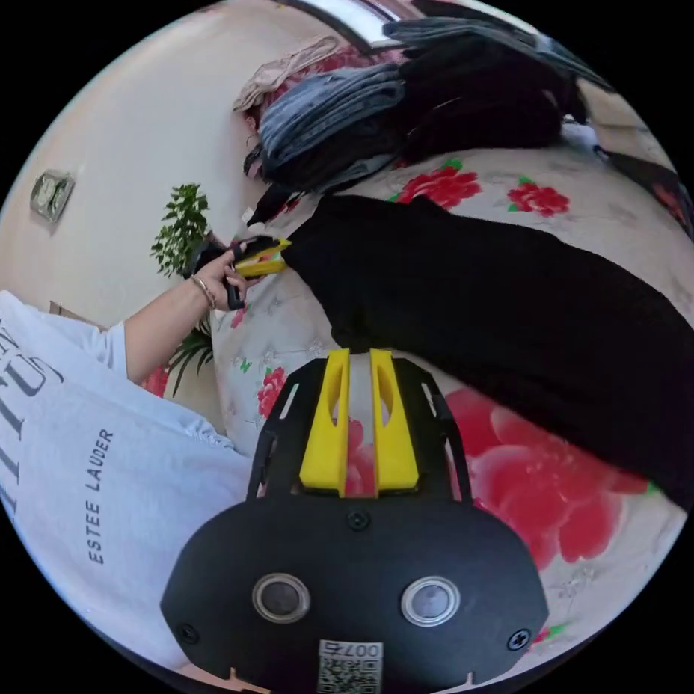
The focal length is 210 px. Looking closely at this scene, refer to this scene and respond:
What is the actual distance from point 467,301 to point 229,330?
633 millimetres

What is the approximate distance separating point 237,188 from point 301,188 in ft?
3.33

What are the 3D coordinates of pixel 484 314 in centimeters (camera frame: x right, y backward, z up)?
(12.9, -17.2, 3.2)

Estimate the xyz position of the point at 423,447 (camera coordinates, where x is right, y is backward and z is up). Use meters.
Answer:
(0.027, -0.065, -0.035)

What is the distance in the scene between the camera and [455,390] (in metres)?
0.17

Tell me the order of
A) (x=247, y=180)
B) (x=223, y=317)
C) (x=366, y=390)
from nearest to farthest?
1. (x=366, y=390)
2. (x=223, y=317)
3. (x=247, y=180)

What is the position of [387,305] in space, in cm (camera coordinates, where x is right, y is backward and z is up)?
(4.8, -24.6, 5.0)

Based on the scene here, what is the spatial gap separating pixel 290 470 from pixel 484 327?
19.0 cm

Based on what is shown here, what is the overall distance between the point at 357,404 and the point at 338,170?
1.985 ft

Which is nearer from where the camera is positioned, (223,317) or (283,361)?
(283,361)

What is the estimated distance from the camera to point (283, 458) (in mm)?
64

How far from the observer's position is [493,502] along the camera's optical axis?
110 millimetres

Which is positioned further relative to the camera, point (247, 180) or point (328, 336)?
point (247, 180)

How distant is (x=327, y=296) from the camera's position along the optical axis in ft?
1.07

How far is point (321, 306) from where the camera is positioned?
338 millimetres

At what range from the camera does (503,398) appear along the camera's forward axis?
0.14 meters

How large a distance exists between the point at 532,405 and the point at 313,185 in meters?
0.73

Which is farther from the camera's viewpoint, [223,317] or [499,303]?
[223,317]

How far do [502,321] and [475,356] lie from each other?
4.3 centimetres

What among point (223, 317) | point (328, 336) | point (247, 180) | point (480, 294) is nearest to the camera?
point (480, 294)

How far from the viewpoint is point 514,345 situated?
14.6cm

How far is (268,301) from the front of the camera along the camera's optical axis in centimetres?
48.7

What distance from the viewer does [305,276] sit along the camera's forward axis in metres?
0.39
